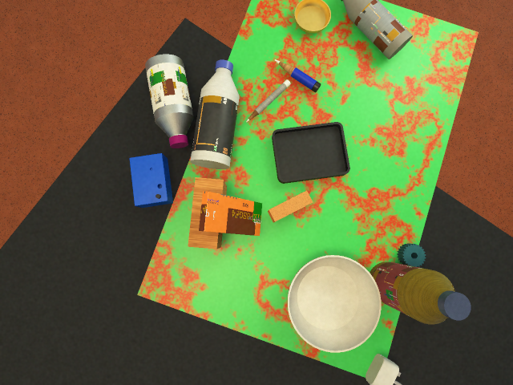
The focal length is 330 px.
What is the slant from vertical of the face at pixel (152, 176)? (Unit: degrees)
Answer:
90
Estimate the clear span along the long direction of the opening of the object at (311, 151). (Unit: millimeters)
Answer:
116
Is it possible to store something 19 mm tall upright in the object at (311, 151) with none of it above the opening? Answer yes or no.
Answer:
no
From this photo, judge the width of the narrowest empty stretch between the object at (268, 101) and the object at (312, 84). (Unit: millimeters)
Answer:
9
